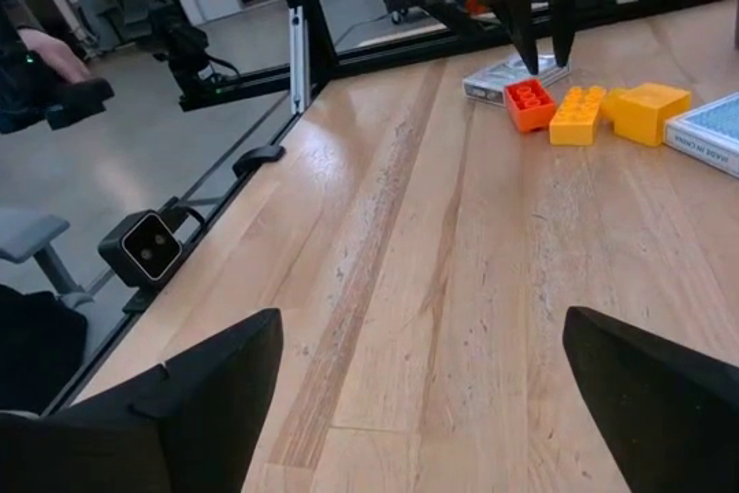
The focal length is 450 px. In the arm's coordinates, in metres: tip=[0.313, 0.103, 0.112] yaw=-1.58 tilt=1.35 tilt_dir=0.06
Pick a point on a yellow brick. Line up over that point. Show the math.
Yellow brick: at (649, 103)
Going straight down, the gripper lands: below the picture
Gap right in the picture ≈ 0.171 m
Gap up in the picture ≈ 0.243 m
Picture right, in the arm's axes = (cos(yaw), sin(yaw)) = (cos(-1.58), sin(-1.58)) = (-0.009, -1.000)
Picture up, in the arm's axes = (-sin(yaw), cos(yaw)) = (1.000, -0.009)
Move = gap right × picture right + gap up × picture up = 0.171 × (-0.009, -1.000) + 0.243 × (1.000, -0.009) = (0.241, -0.173) m
Goal = tip + move = (0.313, 0.103) + (0.241, -0.173) = (0.554, -0.070) m
Distance to move = √(0.241² + (-0.173)²) = 0.297 m
Lined up before the move (within 0.02 m)? 0.297 ≥ 0.02, so no
